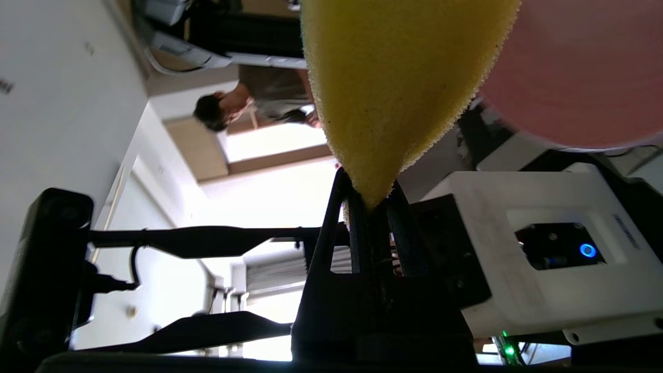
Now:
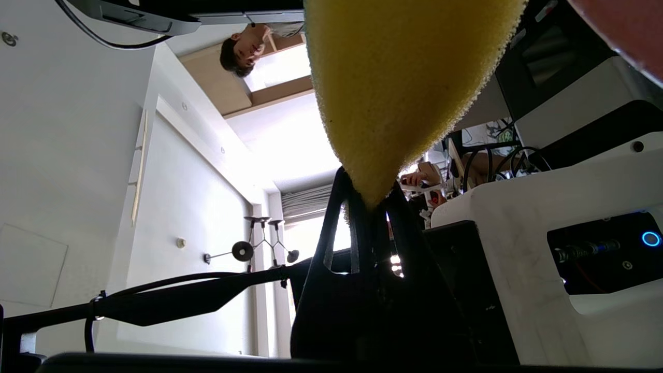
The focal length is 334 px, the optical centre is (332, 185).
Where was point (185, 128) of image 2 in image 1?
[158, 190]
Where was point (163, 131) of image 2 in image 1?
[134, 192]
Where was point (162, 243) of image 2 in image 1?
[112, 309]
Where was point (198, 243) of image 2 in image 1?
[150, 313]
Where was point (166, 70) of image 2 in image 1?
[149, 134]
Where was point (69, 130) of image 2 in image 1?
[40, 177]
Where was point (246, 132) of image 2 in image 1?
[219, 200]
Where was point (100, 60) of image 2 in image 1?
[88, 116]
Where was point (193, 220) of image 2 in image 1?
[150, 287]
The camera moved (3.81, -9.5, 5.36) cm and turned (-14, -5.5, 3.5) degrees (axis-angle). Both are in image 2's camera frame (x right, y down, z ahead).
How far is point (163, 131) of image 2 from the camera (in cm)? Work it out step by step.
In image 1: (134, 192)
Lens distortion: small
Corrected for the turn = (134, 192) rotated by (14, 5.5, -3.5) degrees = (170, 122)
Shift in y = 122 - 131 = -9 px, too small to triangulate
Estimated depth: about 290.6 cm
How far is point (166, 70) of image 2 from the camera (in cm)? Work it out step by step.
In image 1: (149, 134)
Lens distortion: small
Corrected for the turn = (149, 134) rotated by (14, 5.5, -3.5) degrees = (173, 61)
Shift in y = 61 - 70 = -9 px, too small to triangulate
Estimated depth: about 293.9 cm
